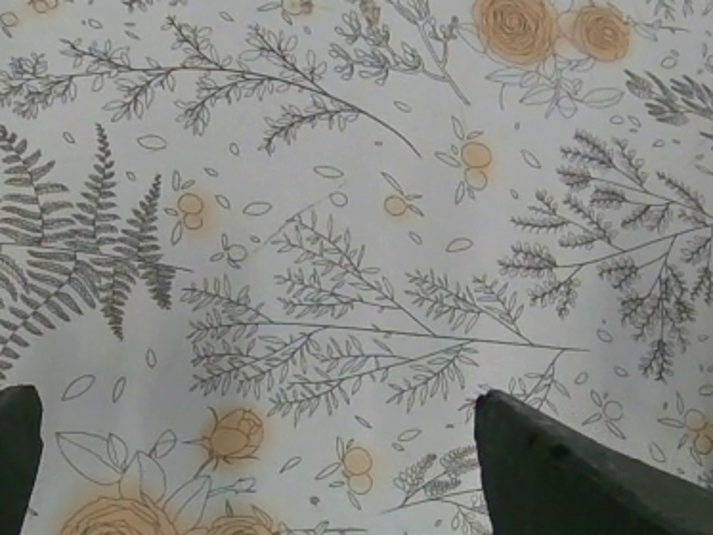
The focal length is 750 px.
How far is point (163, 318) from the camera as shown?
254 mm

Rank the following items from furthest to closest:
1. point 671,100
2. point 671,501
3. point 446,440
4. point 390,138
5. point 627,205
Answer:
point 671,100, point 627,205, point 390,138, point 446,440, point 671,501

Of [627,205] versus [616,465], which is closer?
[616,465]

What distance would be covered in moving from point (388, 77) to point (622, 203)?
11.0 centimetres

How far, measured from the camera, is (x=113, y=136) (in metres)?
0.26

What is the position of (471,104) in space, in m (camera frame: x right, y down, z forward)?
(0.045, -0.066, 0.315)

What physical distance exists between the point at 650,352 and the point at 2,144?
261mm

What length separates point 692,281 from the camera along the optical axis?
1.075 ft

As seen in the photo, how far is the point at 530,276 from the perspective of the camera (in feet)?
1.00

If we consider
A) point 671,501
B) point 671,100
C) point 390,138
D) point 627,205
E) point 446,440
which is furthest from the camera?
point 671,100

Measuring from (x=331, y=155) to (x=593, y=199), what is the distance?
112mm

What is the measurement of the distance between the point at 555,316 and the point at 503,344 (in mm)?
26

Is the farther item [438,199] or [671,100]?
[671,100]

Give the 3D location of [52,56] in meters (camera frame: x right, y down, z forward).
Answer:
(-0.111, -0.077, 0.264)

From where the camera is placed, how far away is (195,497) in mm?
242

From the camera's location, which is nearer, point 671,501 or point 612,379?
point 671,501

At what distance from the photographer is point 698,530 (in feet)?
0.27

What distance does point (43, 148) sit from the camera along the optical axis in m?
0.26

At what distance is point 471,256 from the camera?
298 mm

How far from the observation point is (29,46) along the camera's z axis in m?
0.26

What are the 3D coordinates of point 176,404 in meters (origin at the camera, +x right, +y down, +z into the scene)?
(-0.062, 0.047, 0.248)

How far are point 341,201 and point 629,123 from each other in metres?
0.14

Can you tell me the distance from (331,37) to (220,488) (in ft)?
0.59
